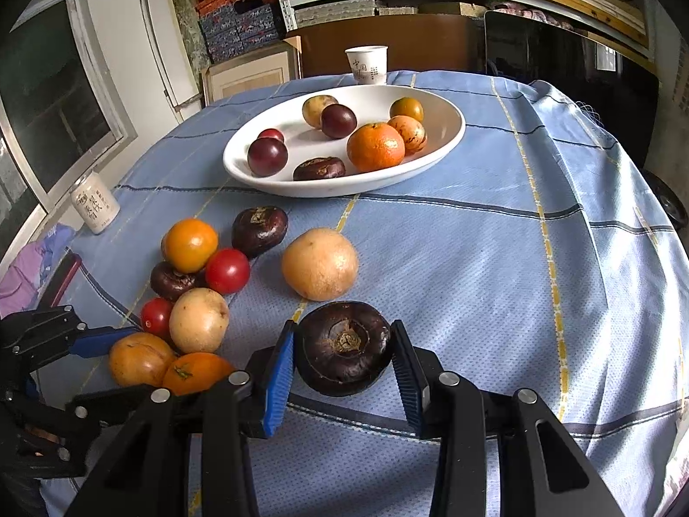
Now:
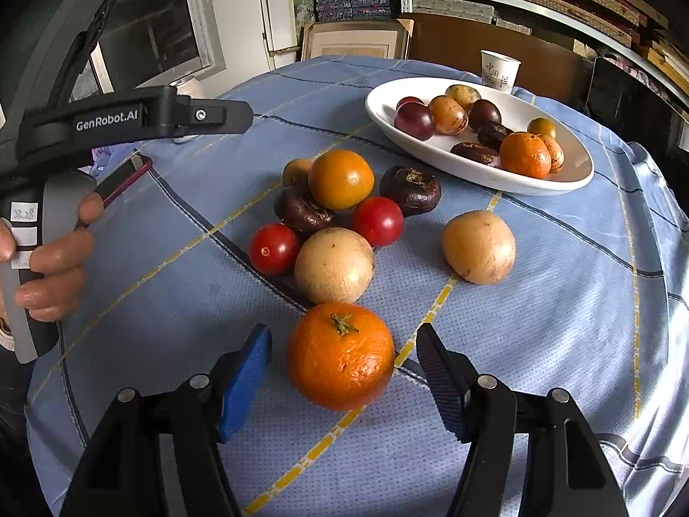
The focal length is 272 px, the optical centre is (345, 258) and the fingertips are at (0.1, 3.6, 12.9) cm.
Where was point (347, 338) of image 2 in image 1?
[187, 382]
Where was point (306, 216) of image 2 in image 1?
[171, 285]
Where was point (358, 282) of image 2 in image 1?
[209, 331]
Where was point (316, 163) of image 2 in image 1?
[167, 238]
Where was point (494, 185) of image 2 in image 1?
[343, 192]
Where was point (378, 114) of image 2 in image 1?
[235, 160]
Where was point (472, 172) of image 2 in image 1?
[312, 190]
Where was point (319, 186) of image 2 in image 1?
[172, 258]
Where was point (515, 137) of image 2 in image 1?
[355, 134]
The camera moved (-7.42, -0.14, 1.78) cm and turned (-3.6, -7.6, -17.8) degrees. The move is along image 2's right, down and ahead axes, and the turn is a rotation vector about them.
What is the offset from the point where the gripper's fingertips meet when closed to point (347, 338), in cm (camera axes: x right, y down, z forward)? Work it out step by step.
In image 1: (187, 382)
Lens distortion: too large to triangulate
Depth ≈ 9.7 cm
Right of the camera = (x − centre x) × depth ÷ focal length = (347 − 345) × 9.7 ÷ 272 = 0.1 cm
Down from the camera = (y − centre y) × depth ÷ focal length = (338 − 258) × 9.7 ÷ 272 = 2.9 cm
Offset = (right, down, depth) − fingertips = (0.1, 2.9, 9.7) − (0.1, 3.6, 12.9) = (0.0, -0.7, -3.2) cm
Is that point where the fingertips would close? maybe
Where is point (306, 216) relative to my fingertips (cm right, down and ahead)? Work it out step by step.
In image 1: (171, 285)
Lens distortion: too large to triangulate
Depth ≈ 15.6 cm
Right of the camera = (x − centre x) × depth ÷ focal length = (306 − 345) × 15.6 ÷ 272 = -2.2 cm
Down from the camera = (y − centre y) × depth ÷ focal length = (216 − 258) × 15.6 ÷ 272 = -2.4 cm
Offset = (right, down, depth) − fingertips = (-2.2, -2.4, 15.6) − (0.1, 3.6, 12.9) = (-2.3, -6.0, 2.7) cm
Is that point where the fingertips would close? no
